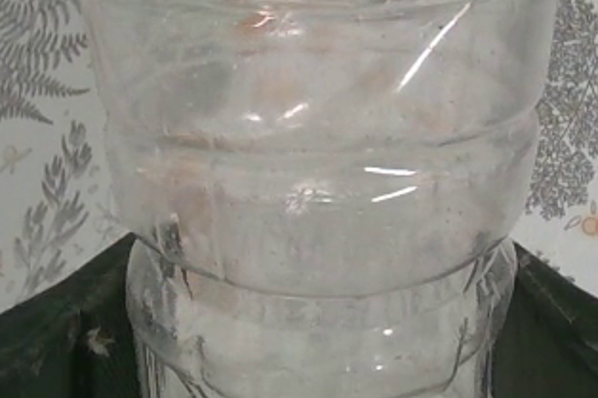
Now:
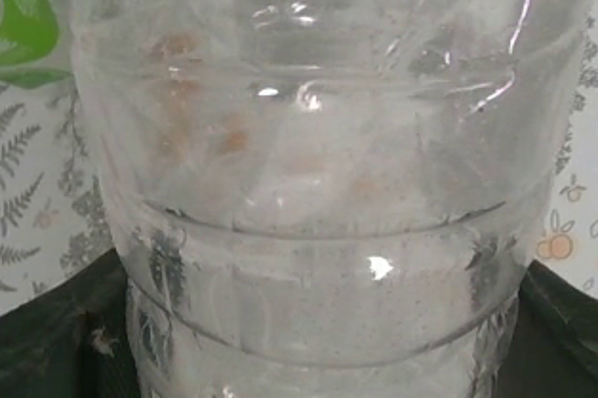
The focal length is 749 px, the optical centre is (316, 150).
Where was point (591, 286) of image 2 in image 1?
out of view
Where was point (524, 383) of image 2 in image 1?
on the gripper
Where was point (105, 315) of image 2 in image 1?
on the gripper
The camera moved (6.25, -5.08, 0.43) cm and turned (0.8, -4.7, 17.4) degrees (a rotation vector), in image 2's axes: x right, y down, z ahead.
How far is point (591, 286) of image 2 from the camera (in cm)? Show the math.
In image 1: out of view, so can't triangulate
Depth by eye ~ 33.8 cm
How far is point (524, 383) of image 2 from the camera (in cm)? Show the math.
In image 1: it moves with the camera, so can't triangulate
Depth by eye ~ 10.9 cm
